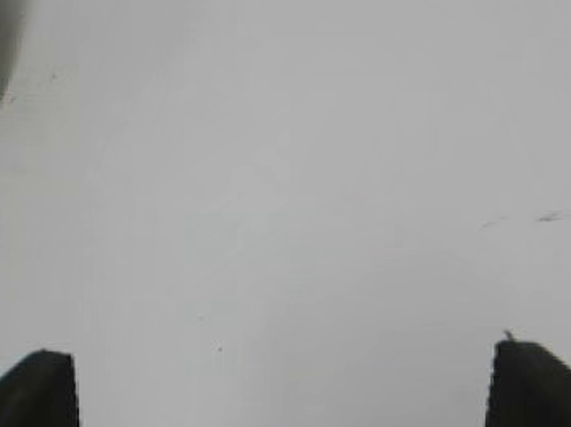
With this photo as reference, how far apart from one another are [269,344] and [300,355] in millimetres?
16

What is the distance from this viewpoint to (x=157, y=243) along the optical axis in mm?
410

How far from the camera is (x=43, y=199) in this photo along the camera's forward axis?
429mm

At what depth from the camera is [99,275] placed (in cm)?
39.9

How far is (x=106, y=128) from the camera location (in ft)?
1.501

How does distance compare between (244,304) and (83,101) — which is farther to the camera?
(83,101)

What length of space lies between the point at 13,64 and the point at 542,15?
12.79 inches

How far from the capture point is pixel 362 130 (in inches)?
17.93

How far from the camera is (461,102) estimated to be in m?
0.467

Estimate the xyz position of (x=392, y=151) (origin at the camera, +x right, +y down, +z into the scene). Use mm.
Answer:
(59, -34, 445)

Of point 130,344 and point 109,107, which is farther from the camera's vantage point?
point 109,107

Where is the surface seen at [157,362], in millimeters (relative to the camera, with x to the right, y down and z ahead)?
(-59, 69, 371)

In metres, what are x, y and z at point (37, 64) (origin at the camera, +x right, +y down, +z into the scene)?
(-0.148, -0.089, 0.489)

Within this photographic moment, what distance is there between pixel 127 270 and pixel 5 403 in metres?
0.306

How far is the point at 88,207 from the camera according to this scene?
42.4 cm

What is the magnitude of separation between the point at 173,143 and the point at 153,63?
6.6 centimetres

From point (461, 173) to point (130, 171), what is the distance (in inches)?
7.04

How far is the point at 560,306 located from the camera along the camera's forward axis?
1.266ft

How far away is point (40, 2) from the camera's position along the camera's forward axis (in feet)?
1.716

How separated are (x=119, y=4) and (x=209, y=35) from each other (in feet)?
0.217
